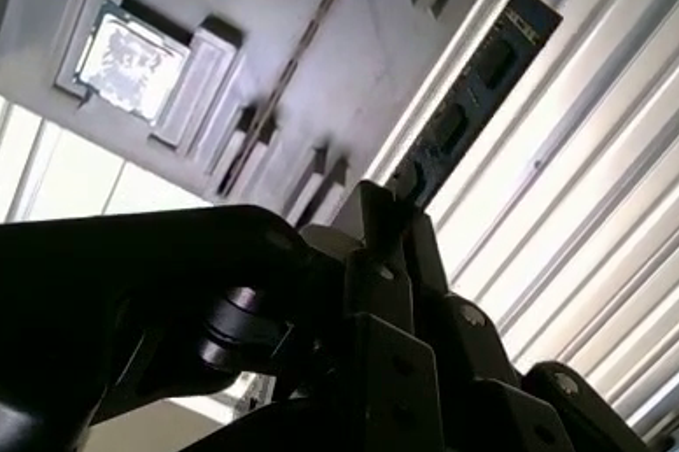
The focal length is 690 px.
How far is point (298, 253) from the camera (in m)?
0.109
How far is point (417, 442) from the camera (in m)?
0.079
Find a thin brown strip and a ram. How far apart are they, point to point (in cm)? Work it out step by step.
Thin brown strip: pixel (314, 27), depth ≈ 27.7 cm
Ram: pixel (476, 100), depth ≈ 13.7 cm
Offset in the image plane ≈ 7.3 cm
Depth offset = 27.7 − 13.7 = 14.0 cm
Distance = √(offset in the image plane² + depth offset²) = √(7.3² + 14.0²) = 15.8 cm
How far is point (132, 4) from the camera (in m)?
0.273
